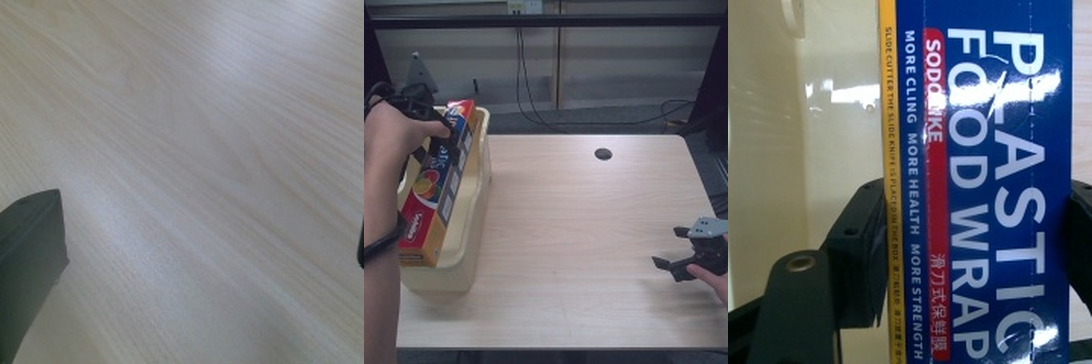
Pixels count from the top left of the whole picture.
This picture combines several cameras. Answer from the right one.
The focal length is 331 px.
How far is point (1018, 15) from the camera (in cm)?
8.5
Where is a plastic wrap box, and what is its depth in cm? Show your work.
Location: (983, 175)
Endpoints: (886, 181), (1070, 181)
Span in the image = 1070 − 886 = 184 px
Real span ≈ 5.0 cm
Depth = focal length × real span ÷ span in the image = 331 × 5.0 ÷ 184 = 9.0 cm
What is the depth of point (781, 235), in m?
0.270
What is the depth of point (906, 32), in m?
0.082
